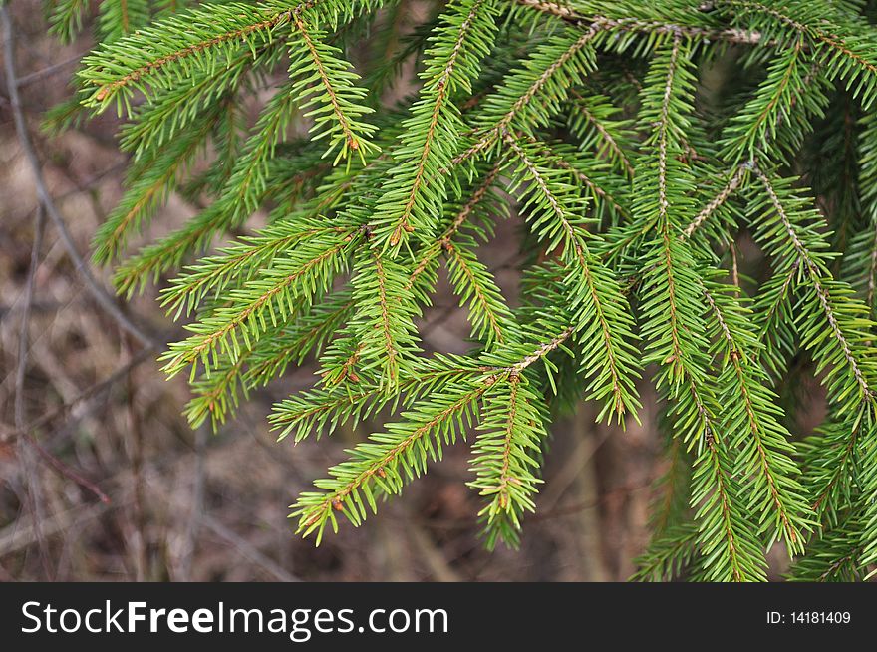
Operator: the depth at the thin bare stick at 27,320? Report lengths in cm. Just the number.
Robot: 89.1
